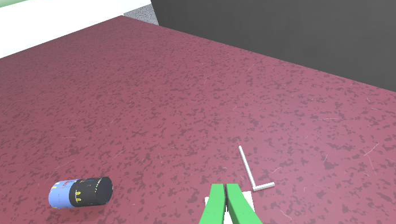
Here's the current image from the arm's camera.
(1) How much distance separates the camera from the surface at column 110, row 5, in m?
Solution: It's roughly 1.055 m from the lens.
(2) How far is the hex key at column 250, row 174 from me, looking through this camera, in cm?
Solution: The camera is 24.1 cm from the hex key at column 250, row 174.
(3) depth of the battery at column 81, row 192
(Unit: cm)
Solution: Close to 24.7 cm.
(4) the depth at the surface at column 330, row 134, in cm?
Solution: 26.2 cm or so.
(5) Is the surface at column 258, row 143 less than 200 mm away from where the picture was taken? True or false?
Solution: false
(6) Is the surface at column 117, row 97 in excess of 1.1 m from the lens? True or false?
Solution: false
